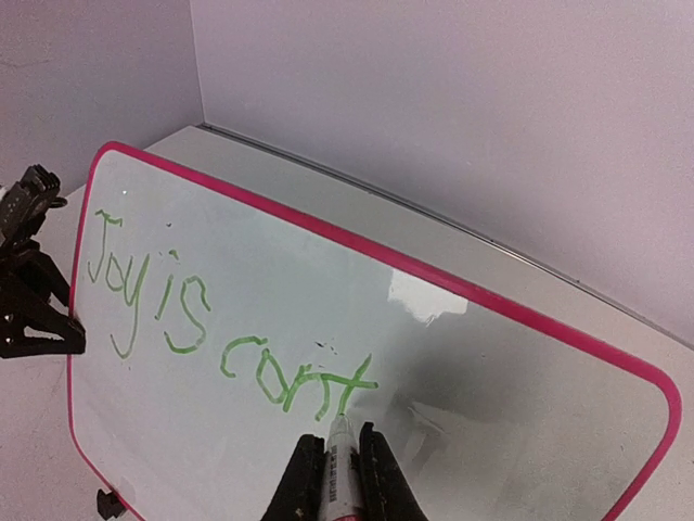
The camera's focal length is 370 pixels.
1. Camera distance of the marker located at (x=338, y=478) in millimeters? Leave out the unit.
73
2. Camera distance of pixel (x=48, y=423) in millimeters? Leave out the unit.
297
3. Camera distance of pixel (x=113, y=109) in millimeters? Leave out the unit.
619
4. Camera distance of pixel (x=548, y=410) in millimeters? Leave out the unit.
121
